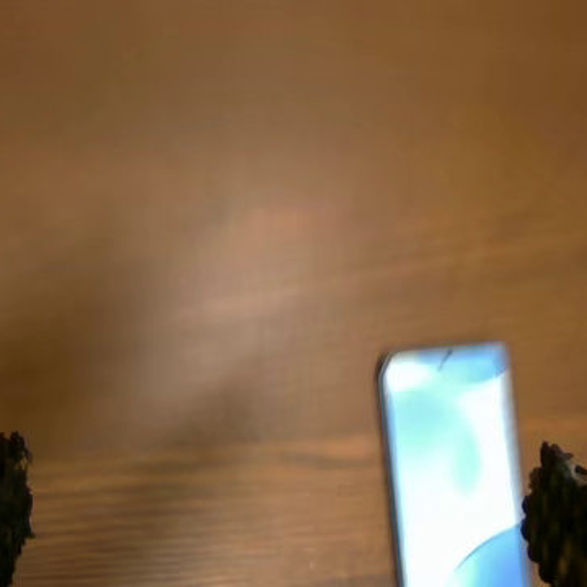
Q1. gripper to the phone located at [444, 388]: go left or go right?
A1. Right.

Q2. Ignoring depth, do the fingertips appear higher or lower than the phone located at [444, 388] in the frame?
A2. Lower.

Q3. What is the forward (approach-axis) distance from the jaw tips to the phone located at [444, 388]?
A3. About 6.7 inches.

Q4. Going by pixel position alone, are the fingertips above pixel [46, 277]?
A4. No.

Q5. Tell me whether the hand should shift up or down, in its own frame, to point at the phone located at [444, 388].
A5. Down.

